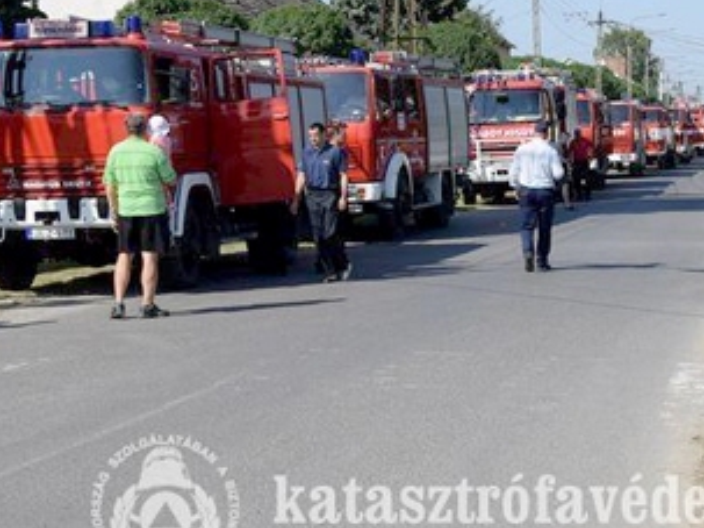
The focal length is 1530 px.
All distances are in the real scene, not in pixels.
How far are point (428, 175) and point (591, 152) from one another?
12.6m

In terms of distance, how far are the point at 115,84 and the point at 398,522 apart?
1058 cm

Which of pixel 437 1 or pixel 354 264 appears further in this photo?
pixel 437 1

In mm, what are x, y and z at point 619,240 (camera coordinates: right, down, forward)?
(4081, -354, 23114)

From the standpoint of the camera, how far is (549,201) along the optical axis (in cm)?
1797

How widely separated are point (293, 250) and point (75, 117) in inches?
226

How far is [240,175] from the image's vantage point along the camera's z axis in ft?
61.2

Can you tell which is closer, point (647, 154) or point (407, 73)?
point (407, 73)

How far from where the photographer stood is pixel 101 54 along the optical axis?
54.9 ft

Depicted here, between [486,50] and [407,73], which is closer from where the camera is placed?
[407,73]

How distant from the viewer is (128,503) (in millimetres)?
7193

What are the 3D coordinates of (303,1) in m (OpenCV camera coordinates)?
(-1.98, -10.72, 62.41)

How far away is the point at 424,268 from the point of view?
63.6 feet

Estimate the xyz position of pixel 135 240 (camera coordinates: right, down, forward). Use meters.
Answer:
(-2.00, -0.22, 14.37)

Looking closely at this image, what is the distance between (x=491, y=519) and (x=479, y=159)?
2815cm

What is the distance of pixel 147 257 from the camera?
14440 millimetres

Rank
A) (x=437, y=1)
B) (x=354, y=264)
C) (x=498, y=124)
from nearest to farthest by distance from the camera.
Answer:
(x=354, y=264)
(x=498, y=124)
(x=437, y=1)

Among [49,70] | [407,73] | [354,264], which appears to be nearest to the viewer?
[49,70]

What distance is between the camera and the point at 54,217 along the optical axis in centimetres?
1654

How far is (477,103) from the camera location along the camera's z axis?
3494 centimetres

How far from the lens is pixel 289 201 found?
759 inches

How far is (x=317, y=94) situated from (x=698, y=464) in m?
14.3

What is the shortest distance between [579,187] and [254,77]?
20176 mm
